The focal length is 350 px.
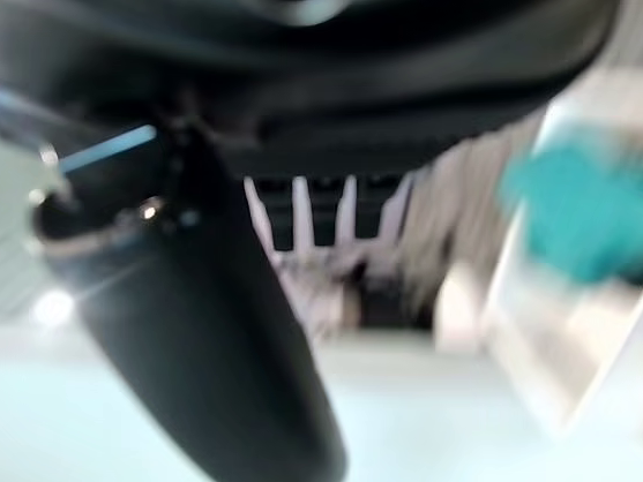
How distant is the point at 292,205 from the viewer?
0.136m

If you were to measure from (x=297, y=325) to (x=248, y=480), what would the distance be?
0.048 meters

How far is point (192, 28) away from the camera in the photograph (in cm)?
5.5

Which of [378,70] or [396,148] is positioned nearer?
[378,70]

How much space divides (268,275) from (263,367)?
21 millimetres

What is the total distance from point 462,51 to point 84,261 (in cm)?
7.8

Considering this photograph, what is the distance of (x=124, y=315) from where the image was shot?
67 millimetres

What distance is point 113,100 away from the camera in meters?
0.064

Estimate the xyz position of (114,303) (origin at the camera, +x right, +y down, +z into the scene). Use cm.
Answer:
(-3.9, 1.2, 6.6)

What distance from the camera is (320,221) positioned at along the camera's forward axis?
141 millimetres

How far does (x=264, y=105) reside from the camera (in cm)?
7.0

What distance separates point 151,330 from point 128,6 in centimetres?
5.5

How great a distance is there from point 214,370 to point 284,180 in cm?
6.9

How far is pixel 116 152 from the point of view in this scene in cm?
6.4

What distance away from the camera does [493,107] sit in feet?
0.261

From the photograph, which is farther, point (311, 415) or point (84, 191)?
point (311, 415)

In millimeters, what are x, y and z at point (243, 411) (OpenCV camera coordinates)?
(-19, 40, 81)

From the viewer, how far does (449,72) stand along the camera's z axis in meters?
0.069

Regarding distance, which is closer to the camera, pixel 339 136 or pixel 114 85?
pixel 114 85

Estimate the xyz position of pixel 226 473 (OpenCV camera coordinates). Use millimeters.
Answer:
(-25, 61, 89)

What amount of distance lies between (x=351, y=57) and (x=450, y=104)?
0.028 meters
